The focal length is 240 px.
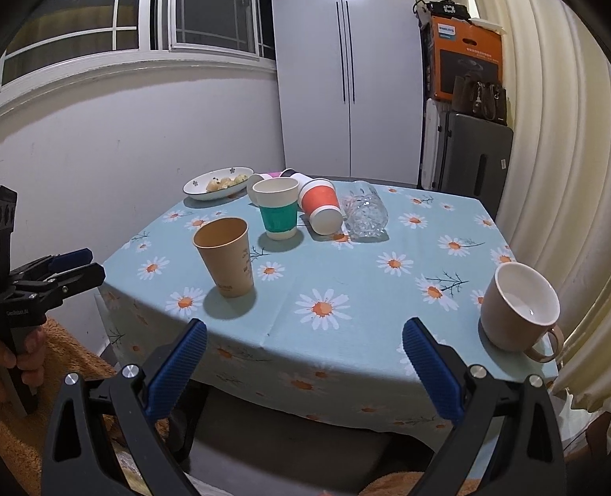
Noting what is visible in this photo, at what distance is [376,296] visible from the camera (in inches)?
11.59

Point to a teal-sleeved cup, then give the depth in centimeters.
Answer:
(277,214), 38.3 centimeters

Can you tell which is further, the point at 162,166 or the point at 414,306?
the point at 162,166

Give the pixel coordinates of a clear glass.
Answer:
[365, 215]

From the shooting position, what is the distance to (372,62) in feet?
3.930

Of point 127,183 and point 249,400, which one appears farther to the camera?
point 127,183

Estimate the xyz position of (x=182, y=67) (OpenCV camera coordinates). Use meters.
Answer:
(-0.519, -0.777, 0.717)

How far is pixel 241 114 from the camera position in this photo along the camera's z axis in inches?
48.15

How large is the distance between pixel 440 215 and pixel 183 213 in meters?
0.602

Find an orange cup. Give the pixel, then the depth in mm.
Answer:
(320, 210), 386 mm

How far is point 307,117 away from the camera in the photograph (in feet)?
5.123

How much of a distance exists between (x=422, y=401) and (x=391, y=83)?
1686mm

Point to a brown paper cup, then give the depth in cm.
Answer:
(227,263), 27.1 cm

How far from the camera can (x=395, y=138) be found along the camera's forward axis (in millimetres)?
1465

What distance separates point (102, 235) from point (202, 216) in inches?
16.88

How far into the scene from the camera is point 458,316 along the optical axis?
25.0 cm

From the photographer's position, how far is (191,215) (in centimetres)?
53.1

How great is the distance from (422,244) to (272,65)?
67.42 inches

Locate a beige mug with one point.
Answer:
(519, 309)

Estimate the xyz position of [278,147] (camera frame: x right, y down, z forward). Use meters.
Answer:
(-0.206, -0.767, 1.737)

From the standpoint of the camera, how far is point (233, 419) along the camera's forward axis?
511 mm

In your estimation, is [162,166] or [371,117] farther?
[371,117]
